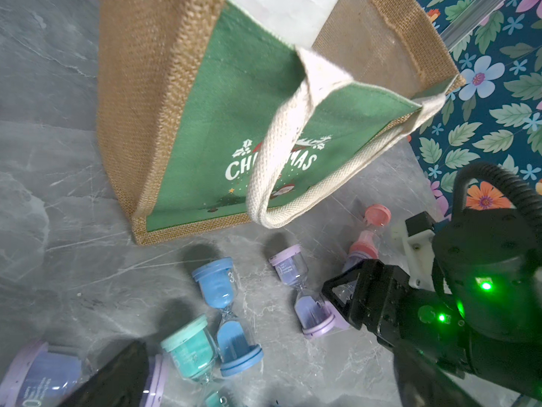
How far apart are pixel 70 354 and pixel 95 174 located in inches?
6.35

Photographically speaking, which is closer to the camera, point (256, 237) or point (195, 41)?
point (195, 41)

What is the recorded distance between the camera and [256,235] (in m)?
0.335

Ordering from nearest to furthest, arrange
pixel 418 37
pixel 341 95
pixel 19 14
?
pixel 341 95
pixel 418 37
pixel 19 14

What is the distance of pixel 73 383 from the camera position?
0.191m

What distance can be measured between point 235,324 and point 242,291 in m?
0.041

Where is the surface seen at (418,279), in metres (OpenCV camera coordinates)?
(0.140, 0.067, 0.233)

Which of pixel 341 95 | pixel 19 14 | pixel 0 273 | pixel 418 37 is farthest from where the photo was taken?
pixel 19 14

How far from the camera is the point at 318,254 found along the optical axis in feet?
1.219

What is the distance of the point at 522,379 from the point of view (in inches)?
5.87

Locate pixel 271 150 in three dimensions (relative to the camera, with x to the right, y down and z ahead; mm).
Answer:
(0, -26, 132)

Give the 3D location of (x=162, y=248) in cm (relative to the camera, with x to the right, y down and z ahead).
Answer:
(-11.8, 4.6, 27.3)

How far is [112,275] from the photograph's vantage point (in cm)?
24.2

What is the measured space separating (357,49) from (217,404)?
0.378 m

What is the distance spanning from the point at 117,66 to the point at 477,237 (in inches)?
9.40

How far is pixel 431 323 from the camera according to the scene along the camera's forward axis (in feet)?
0.647

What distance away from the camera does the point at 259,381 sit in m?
0.263

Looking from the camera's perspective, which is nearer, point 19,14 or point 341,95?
point 341,95

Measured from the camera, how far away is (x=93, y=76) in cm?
31.7

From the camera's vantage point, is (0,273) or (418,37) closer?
(0,273)

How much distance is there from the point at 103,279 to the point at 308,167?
0.224 m

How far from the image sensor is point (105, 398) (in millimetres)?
69

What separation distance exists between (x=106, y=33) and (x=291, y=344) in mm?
318
